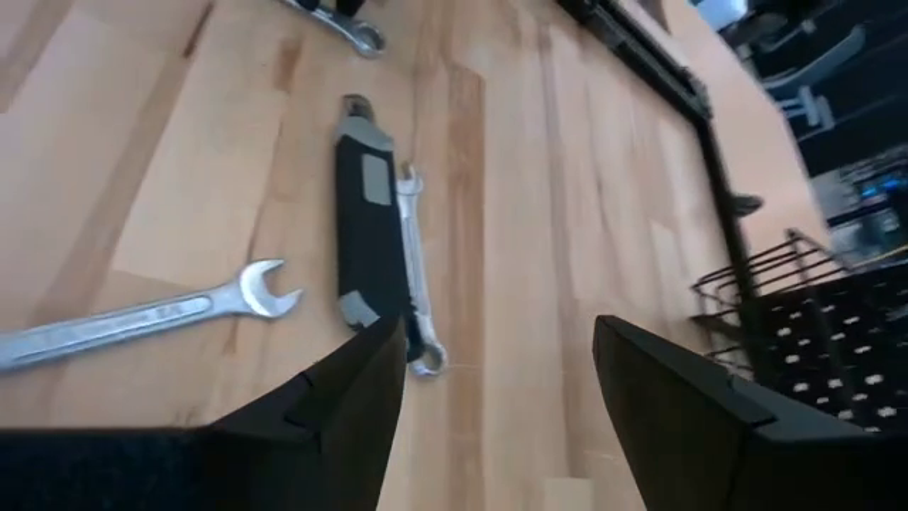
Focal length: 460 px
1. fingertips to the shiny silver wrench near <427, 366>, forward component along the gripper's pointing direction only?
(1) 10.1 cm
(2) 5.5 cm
(1)
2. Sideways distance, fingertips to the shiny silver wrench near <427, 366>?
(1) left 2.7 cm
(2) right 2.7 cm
(1)
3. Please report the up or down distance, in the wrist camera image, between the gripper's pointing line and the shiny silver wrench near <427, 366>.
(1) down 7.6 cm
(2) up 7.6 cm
(1)
